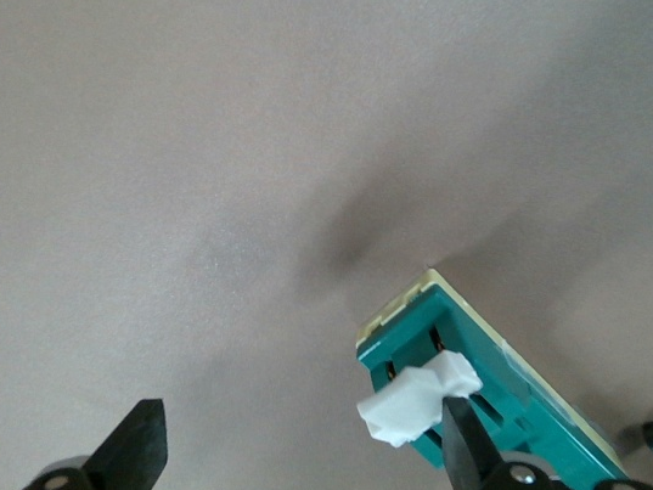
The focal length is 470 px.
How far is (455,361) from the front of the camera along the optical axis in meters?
0.15

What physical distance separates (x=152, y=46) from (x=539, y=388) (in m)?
0.21

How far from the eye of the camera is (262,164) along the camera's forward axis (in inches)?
7.68

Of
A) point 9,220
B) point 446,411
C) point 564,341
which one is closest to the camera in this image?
point 446,411

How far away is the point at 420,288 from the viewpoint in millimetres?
192

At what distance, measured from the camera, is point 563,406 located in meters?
0.20

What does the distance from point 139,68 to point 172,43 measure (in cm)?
1.8

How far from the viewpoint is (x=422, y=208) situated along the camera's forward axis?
0.19 m

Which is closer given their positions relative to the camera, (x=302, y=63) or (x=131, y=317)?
(x=302, y=63)

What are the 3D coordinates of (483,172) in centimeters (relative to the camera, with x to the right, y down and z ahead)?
(6.1, -2.9, 18.2)

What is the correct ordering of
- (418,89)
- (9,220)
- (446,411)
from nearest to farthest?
(446,411), (418,89), (9,220)

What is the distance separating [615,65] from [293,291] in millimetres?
153

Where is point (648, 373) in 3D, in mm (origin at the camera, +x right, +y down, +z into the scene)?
(136, 54, 196)

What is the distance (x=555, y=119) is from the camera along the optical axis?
172 millimetres

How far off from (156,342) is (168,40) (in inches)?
5.39

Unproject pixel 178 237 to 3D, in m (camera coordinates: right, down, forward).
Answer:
(-0.066, -0.003, 0.211)

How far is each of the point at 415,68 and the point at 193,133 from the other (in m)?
0.09

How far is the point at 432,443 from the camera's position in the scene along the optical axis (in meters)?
0.17

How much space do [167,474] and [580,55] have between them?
274mm

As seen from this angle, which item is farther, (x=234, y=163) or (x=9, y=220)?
(x=9, y=220)

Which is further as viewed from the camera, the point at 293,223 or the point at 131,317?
the point at 131,317

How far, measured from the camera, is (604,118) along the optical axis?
0.17m

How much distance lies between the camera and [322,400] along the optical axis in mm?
225
